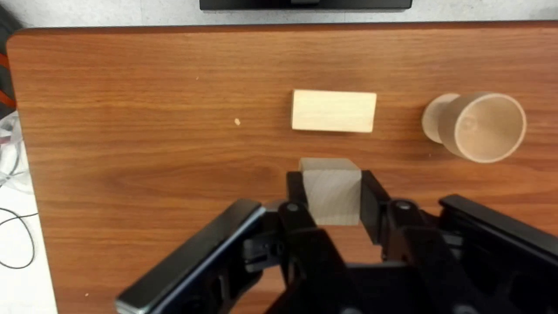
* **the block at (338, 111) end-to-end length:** 60 millimetres
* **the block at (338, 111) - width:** 29 millimetres
